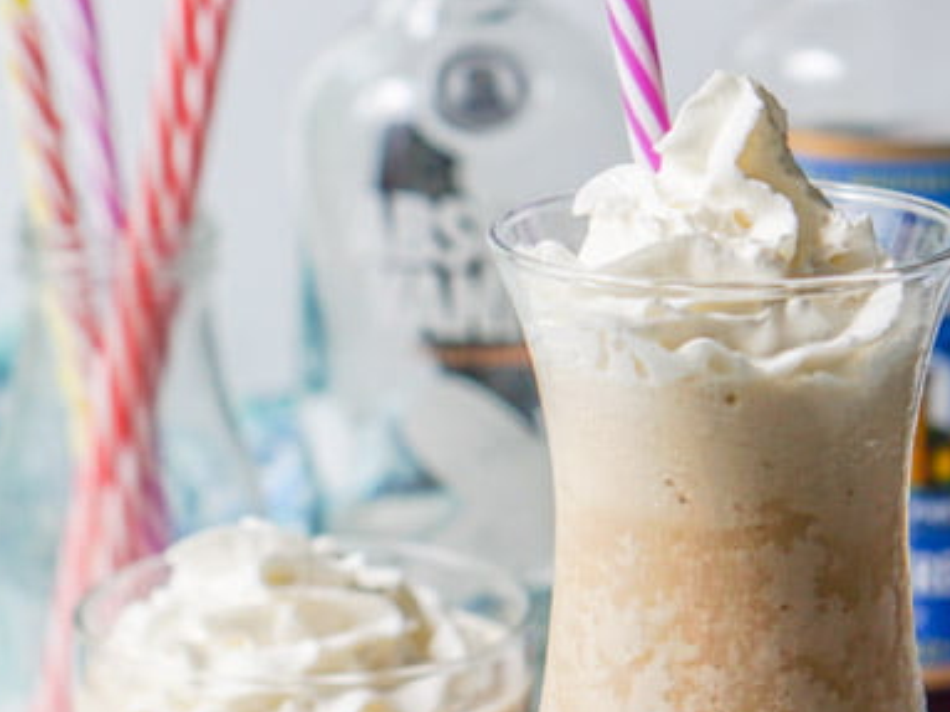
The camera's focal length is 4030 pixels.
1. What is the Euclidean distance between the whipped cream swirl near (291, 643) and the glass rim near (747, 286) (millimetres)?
135 millimetres
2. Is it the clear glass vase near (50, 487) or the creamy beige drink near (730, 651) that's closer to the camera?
The creamy beige drink
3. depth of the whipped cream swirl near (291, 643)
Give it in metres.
0.707 metres
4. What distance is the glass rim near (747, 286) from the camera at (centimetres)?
61.1 centimetres
